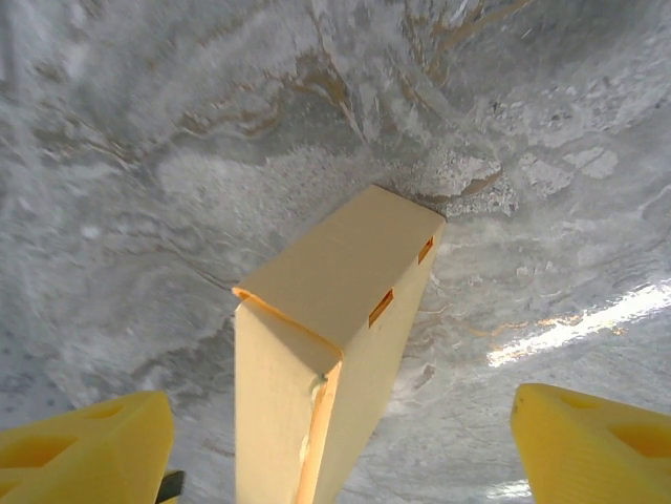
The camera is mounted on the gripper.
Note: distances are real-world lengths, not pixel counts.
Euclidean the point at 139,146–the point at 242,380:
21.1 centimetres
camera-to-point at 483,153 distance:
17.1 centimetres
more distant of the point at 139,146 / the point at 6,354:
the point at 6,354
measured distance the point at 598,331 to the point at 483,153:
9.4 centimetres
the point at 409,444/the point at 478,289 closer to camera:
the point at 478,289
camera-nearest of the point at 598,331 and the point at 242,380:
the point at 242,380
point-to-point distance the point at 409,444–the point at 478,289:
13.9 centimetres
